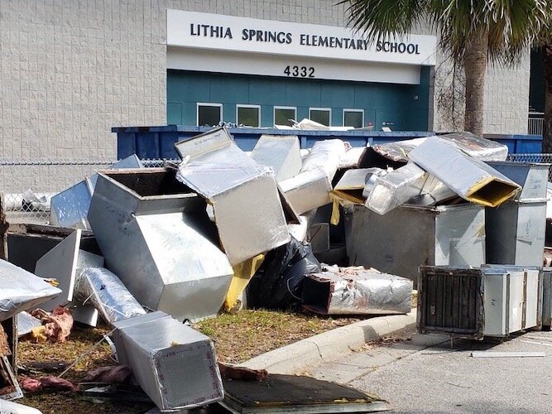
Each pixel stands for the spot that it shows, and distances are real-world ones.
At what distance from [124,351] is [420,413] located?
1871 mm

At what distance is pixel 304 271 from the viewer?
813 cm

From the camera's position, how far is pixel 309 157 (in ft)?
33.1

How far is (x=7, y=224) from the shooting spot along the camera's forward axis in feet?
18.2

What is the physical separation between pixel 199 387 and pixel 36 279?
1088 millimetres

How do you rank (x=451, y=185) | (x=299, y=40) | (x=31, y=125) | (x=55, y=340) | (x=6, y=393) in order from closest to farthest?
(x=6, y=393)
(x=55, y=340)
(x=451, y=185)
(x=31, y=125)
(x=299, y=40)

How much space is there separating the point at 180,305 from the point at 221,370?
1.68 metres

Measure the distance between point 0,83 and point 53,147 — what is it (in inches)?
65.5

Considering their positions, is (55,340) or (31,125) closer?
(55,340)

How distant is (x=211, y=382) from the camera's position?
189 inches

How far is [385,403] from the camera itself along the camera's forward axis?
546 centimetres

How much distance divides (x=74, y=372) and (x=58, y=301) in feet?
3.78

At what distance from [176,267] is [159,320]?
1.61 meters

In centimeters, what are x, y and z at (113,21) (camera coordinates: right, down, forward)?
(-344, -394, 1856)

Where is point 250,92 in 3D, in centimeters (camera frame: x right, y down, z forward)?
(-63, -281, 2150)

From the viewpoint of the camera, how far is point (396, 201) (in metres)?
8.82

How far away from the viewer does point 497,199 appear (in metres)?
9.08

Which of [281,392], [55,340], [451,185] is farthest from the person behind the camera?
[451,185]

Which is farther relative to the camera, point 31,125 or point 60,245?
point 31,125

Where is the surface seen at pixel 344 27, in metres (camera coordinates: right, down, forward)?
(1.72, -4.49, 21.98)

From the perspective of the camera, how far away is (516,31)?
12506mm

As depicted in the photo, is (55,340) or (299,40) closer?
(55,340)

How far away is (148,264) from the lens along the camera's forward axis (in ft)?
23.1
